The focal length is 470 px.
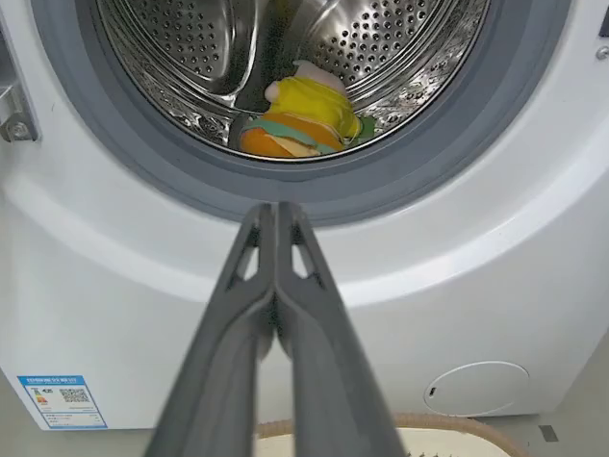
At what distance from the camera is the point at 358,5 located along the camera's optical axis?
632mm

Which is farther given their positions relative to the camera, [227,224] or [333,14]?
[333,14]

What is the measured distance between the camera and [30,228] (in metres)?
0.356

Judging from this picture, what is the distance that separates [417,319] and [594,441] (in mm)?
324

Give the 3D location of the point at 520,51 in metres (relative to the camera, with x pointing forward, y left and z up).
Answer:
(0.307, -0.143, 0.117)

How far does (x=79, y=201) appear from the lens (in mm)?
365

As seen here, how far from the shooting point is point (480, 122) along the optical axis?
0.340 m

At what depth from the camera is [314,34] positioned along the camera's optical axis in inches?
25.70

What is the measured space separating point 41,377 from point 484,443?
43.3 centimetres

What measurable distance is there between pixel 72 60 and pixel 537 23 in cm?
30.2

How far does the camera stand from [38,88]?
30.6 cm

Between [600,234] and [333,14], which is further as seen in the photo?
[333,14]

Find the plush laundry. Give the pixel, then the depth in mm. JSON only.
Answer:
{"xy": [305, 119], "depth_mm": 528}

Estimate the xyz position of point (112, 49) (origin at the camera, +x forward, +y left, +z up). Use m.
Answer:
(0.336, 0.146, 0.134)

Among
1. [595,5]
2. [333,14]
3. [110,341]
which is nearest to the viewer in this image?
[595,5]

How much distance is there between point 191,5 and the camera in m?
0.625

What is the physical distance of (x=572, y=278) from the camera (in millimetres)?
422

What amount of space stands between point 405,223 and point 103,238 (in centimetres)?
25.2
